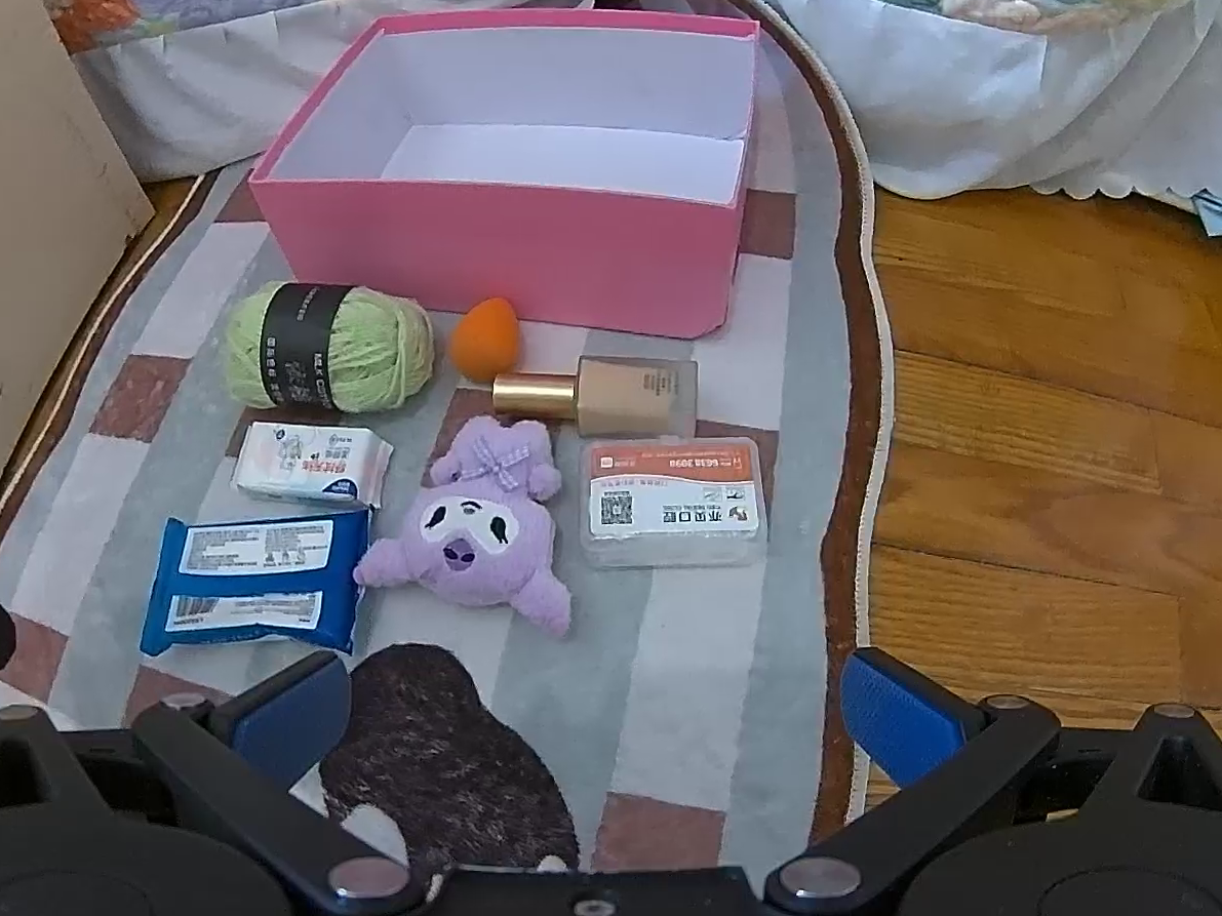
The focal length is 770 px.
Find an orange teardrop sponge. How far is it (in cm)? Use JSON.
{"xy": [485, 347], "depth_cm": 41.6}
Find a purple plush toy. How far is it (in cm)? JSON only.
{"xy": [474, 542], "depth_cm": 35.1}
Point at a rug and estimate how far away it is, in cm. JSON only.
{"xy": [684, 726], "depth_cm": 34.0}
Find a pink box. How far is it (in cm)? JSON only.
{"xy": [559, 161], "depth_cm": 52.7}
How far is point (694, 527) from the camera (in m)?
0.35
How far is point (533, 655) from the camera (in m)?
0.36
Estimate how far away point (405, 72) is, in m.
0.52
